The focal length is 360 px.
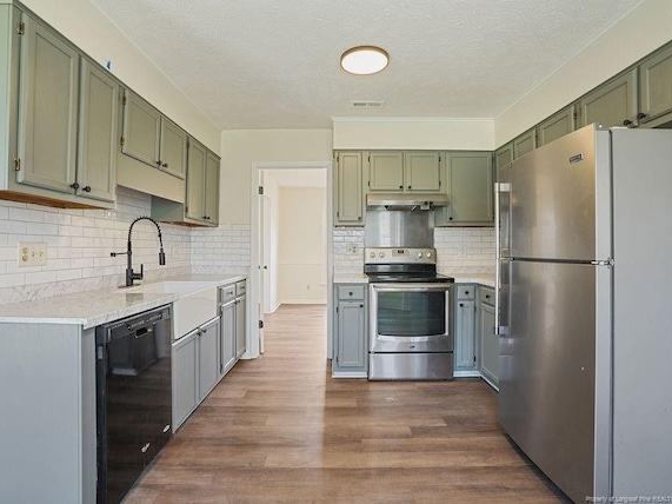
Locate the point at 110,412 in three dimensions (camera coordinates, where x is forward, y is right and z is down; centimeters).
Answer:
(152, -96, 68)

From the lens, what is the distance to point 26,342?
139cm

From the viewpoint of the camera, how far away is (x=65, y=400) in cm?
138

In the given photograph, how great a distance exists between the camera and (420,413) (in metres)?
2.59

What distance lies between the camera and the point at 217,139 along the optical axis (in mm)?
3752

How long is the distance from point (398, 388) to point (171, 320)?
195cm

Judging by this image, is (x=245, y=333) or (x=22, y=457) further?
(x=245, y=333)

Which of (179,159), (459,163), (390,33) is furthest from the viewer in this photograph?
(459,163)

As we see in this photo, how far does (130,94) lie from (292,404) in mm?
2364

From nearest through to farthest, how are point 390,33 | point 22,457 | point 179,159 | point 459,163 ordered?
point 22,457, point 390,33, point 179,159, point 459,163

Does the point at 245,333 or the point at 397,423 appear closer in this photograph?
the point at 397,423

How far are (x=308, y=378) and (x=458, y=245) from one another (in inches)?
80.6

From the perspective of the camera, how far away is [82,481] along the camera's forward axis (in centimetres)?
140

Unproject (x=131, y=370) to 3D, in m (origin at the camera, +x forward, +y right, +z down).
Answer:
(1.66, -0.95, 0.55)

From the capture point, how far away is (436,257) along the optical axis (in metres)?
3.81

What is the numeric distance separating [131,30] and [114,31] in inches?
3.6

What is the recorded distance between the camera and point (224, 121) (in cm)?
359

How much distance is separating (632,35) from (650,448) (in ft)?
6.65

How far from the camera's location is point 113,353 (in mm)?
1532

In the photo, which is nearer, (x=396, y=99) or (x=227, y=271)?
(x=396, y=99)

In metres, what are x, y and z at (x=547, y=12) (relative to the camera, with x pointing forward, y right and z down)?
(1.96, 1.15, -1.31)

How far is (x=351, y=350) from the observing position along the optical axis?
3.26m

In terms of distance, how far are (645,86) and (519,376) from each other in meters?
1.64
